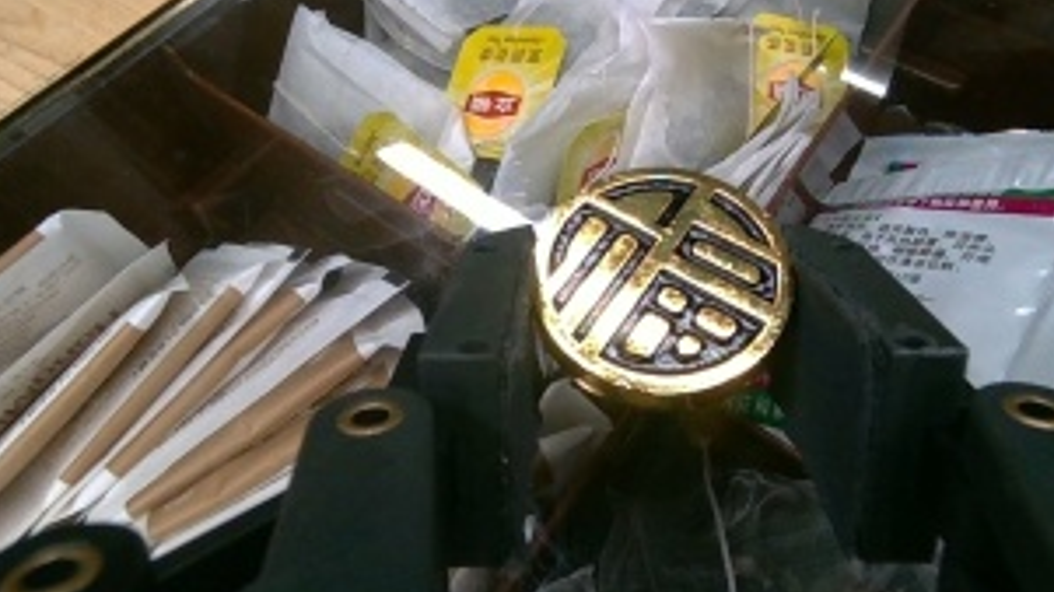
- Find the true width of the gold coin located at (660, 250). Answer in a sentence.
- The width of the gold coin located at (660, 250) is 2.9cm.
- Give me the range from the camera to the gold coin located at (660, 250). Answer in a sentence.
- Seen from the camera, the gold coin located at (660, 250) lies at a depth of 9.0cm.
